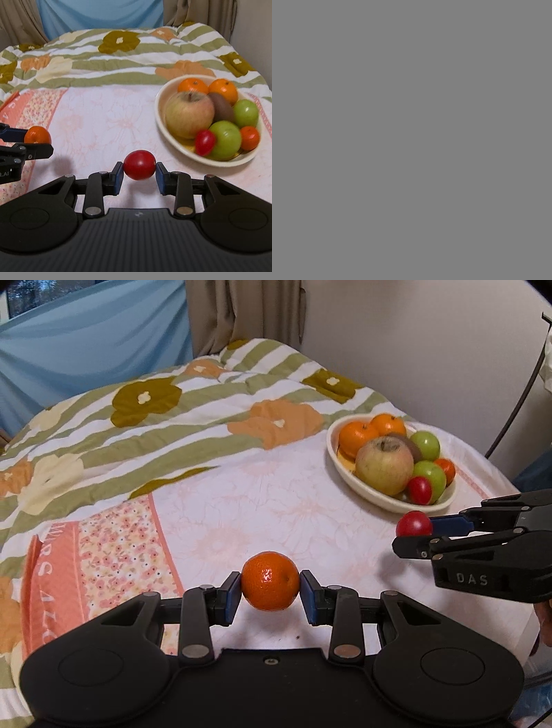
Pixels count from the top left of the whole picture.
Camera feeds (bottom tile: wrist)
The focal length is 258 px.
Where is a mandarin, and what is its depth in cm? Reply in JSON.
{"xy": [270, 581], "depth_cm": 13.6}
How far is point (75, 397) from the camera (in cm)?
72.6
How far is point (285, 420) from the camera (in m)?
0.708
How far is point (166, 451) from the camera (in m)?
0.614
